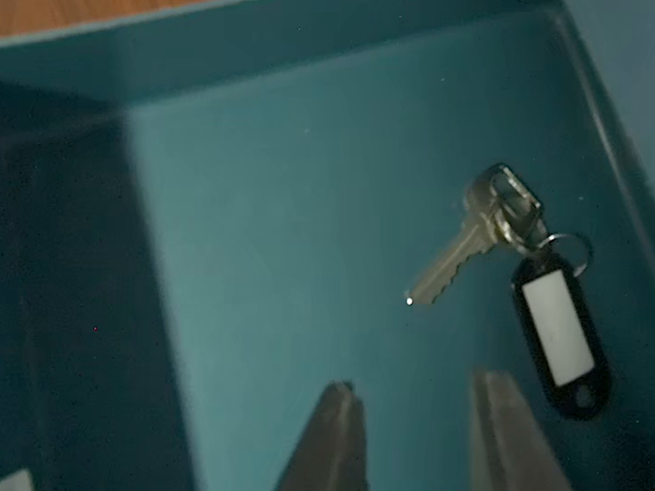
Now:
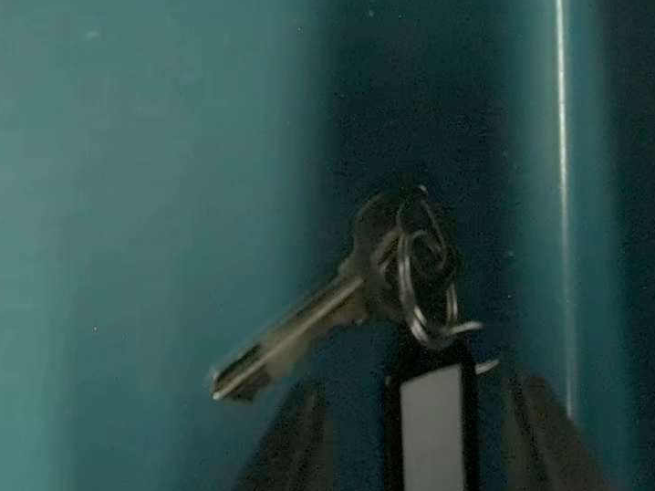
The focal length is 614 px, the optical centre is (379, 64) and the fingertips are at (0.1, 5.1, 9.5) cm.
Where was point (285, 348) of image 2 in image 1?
[442, 272]
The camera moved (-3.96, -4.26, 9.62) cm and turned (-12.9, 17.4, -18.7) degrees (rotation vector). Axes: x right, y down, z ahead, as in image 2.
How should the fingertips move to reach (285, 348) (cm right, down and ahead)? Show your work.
Match in image 1: (442, 272)
Lens distortion: small
Corrected for the turn = (442, 272) rotated by (12.9, -17.4, 18.7) degrees = (211, 110)
Disparity in y = 110 − 348 = -238 px
Pixels from centre = 110 − 64 = 46 px
Depth = (focal length × move down − pixels from centre × move ahead) / disparity = (614 × (-4.26) − 46 × 9.62) / (-238) = (-2615.64 − 442.52) / (-238) = -3058.16 / (-238) = 12.8 cm
Right of the camera ≈ -2.0 cm
Down from the camera ≈ 5.6 cm
Offset = (right, down, depth) − fingertips = (-2.0, 5.6, 12.8) − (0.1, 5.1, 9.5) = (-2.1, 0.5, 3.3) cm
Would closing now pinch that exact spot? no
